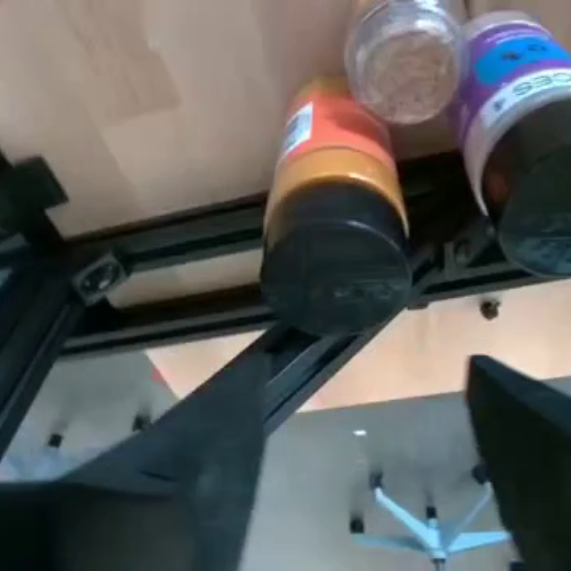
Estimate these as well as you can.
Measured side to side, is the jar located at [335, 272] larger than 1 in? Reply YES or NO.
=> YES
